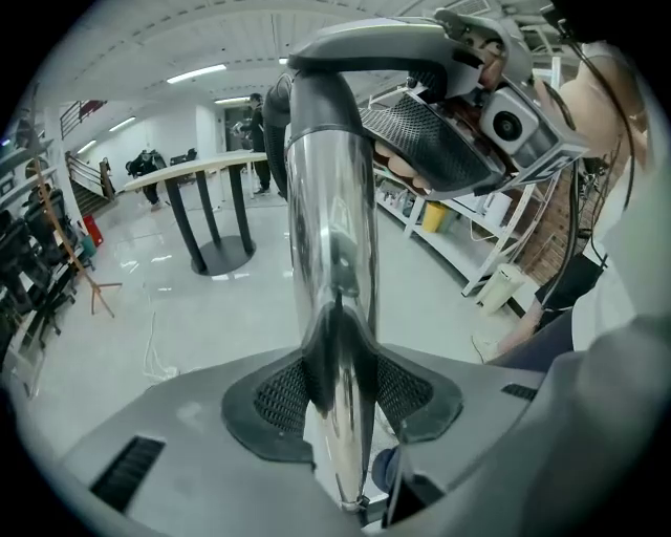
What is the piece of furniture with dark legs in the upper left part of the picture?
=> A tall round table
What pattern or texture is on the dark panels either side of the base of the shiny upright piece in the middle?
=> They have a dark mesh texture of small repeated holes.
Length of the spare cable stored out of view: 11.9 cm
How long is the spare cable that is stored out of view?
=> The spare cable is 11.9 cm long.
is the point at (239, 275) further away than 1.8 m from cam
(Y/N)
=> N
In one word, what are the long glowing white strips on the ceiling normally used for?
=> Lighting
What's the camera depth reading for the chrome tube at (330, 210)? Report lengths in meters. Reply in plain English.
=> Depth: 0.079 m.
